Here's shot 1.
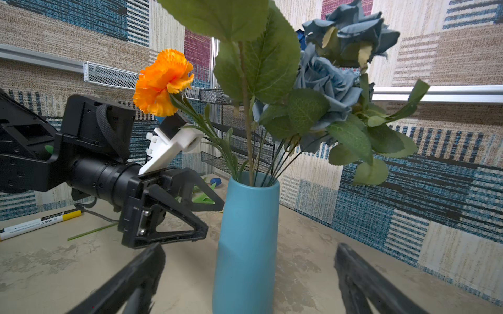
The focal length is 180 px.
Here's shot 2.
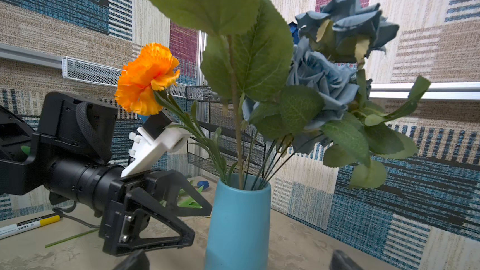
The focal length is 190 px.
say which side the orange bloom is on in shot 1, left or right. left
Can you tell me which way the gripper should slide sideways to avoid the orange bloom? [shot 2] right
